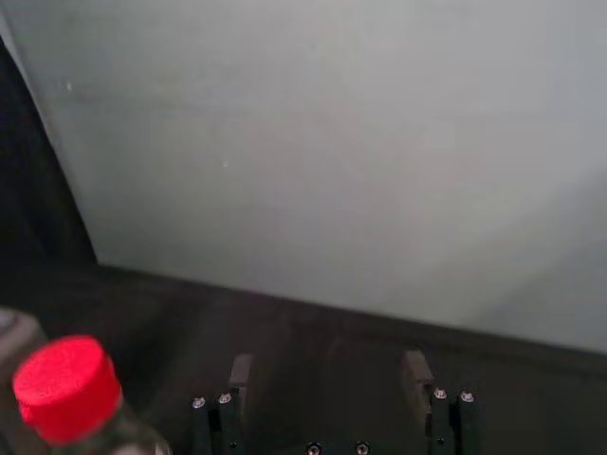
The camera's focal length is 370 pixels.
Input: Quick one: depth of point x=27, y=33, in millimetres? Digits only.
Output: 689
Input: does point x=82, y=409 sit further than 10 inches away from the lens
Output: Nope.
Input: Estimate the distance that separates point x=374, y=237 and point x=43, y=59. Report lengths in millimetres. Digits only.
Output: 715
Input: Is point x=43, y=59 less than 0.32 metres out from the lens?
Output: Nope.
